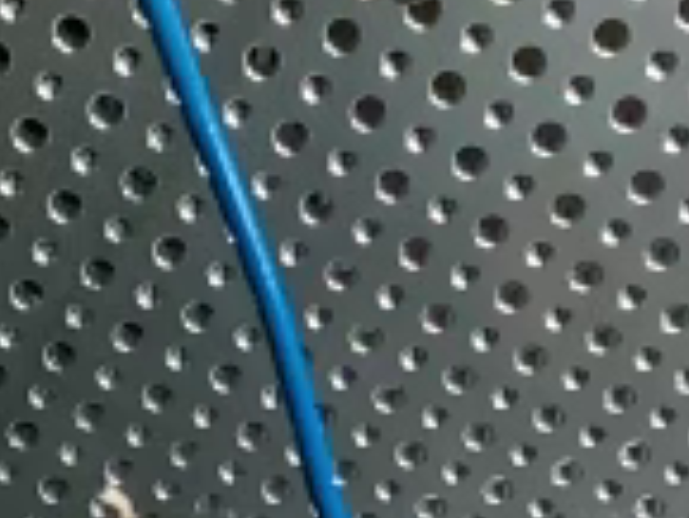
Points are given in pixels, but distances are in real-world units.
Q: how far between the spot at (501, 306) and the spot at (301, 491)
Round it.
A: 8 cm
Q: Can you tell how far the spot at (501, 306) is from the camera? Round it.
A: 38 cm
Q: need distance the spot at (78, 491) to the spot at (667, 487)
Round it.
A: 17 cm
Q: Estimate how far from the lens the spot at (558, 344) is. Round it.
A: 38 cm
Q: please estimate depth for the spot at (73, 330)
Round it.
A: 38 cm
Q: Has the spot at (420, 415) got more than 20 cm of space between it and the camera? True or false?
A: True
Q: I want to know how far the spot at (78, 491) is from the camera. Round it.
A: 40 cm
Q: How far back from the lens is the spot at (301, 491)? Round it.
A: 40 cm
